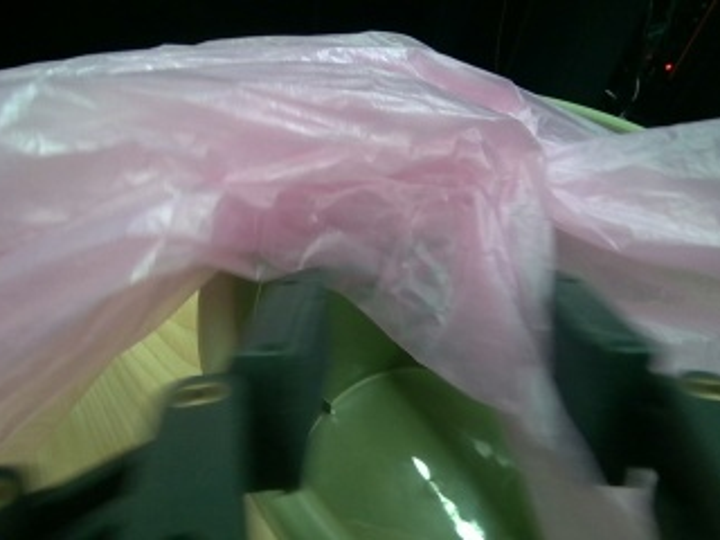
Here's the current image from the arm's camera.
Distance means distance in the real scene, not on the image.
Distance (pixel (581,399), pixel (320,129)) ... 7 centimeters.
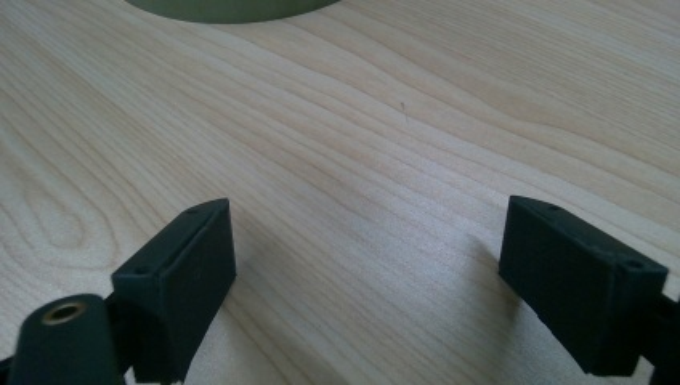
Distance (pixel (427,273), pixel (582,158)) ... 7 centimeters.
